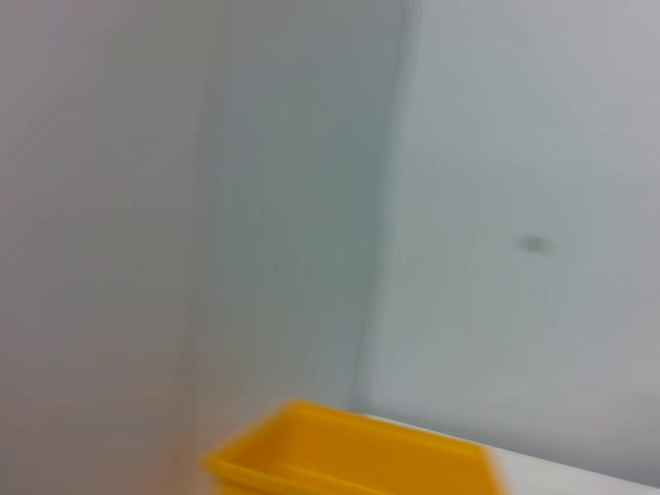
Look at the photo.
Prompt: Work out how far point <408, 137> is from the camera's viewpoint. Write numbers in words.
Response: Eighty-one centimetres

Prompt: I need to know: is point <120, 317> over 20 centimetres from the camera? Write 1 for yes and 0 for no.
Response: 1

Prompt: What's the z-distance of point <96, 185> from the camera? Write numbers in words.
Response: Thirty-eight centimetres

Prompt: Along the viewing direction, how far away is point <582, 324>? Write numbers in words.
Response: Seventy-eight centimetres

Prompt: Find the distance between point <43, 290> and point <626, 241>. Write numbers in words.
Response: Sixty-five centimetres

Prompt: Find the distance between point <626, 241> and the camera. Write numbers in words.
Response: Seventy-five centimetres

